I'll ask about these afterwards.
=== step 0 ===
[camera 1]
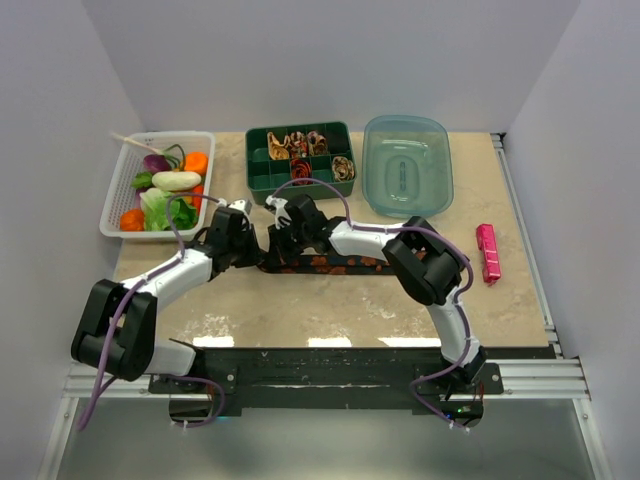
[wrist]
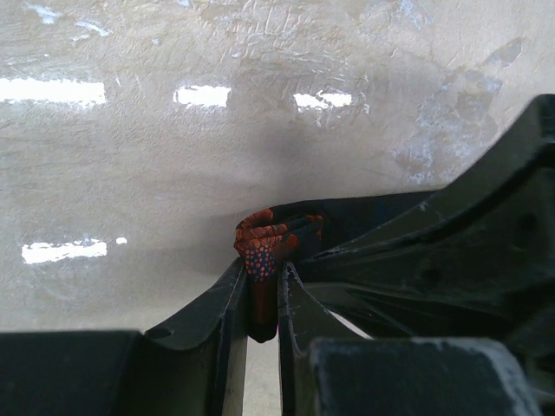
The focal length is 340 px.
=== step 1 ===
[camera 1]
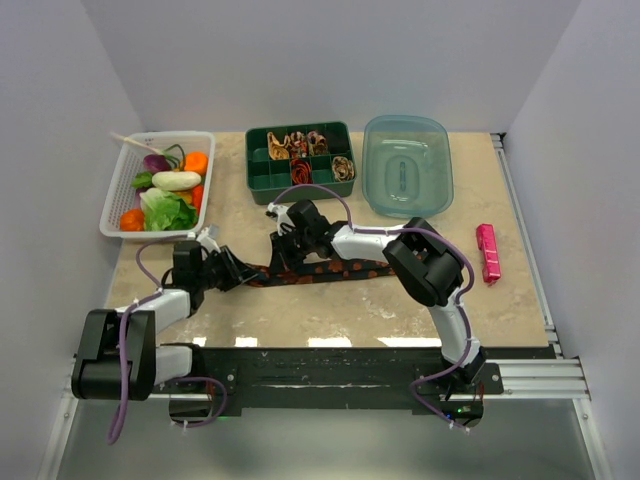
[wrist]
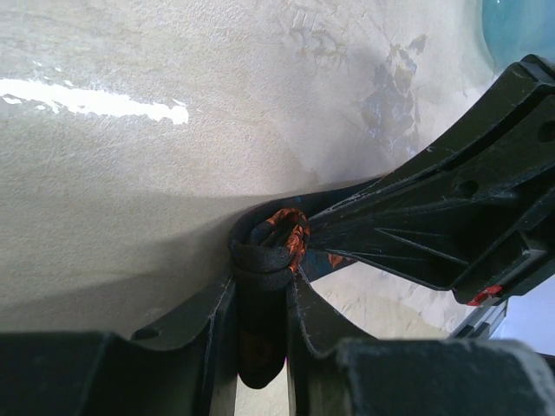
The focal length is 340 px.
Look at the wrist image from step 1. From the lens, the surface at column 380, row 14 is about 225 millimeters away.
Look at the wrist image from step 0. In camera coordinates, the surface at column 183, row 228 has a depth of 168 millimeters.
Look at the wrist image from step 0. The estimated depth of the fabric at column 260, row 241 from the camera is 124 millimeters.
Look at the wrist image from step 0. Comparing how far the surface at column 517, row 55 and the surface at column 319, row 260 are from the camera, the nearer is the surface at column 319, row 260.
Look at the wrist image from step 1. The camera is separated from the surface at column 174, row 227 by 138 millimeters.
